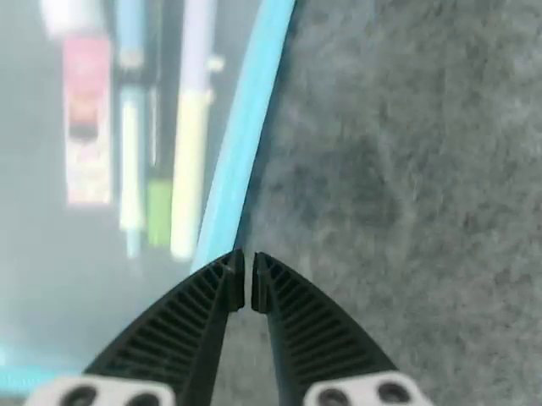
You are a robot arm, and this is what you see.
1. From this vantage point, how far off is the surface at <522, 287>?
181 mm
2. Depth reading at the surface at <461, 85>?
166 mm
3. please estimate depth for the surface at <96, 187>
164 mm
4. Measure how far the surface at <443, 238> and the surface at <522, 287> are from each other.
46 mm
5. If I'm looking through this camera, how far away is the surface at <388, 250>?
174 mm
6. Estimate the real-world distance between the surface at <388, 250> and the surface at <166, 104>.
117 mm
